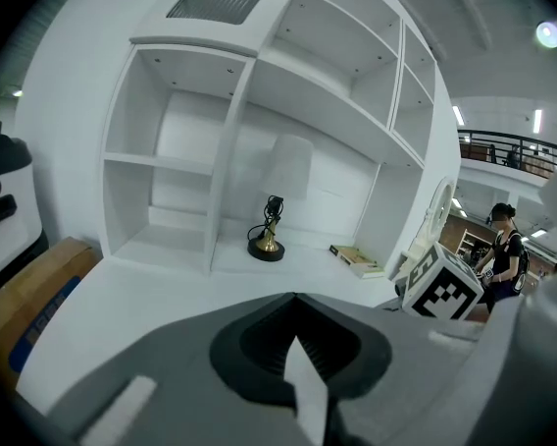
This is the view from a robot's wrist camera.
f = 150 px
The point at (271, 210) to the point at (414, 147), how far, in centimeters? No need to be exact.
I'd say 66 cm.
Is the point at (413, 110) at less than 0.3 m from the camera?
no
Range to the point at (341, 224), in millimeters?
Roughly 703 mm from the viewpoint.
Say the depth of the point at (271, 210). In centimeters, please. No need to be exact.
The depth is 46 cm.
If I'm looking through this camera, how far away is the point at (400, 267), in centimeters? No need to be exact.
The depth is 109 cm.
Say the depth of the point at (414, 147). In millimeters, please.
It's about 441 mm away.
